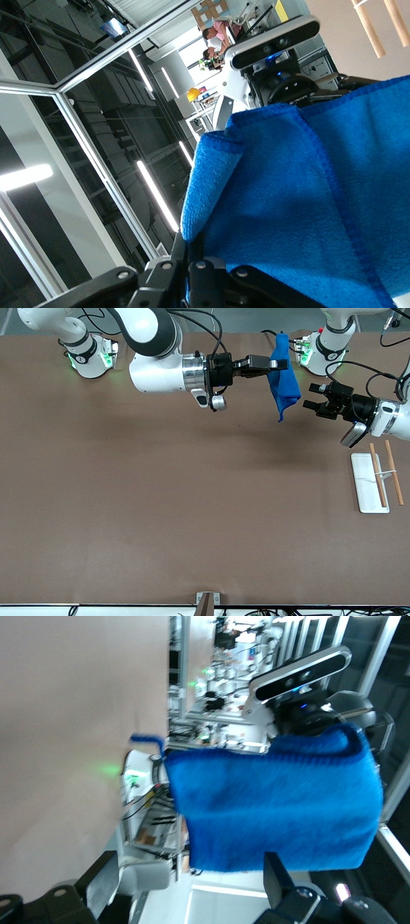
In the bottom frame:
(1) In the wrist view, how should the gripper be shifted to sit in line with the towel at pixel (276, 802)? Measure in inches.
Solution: Right 2.6 inches, up 1.4 inches.
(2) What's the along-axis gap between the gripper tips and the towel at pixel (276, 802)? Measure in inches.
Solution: 1.4 inches.
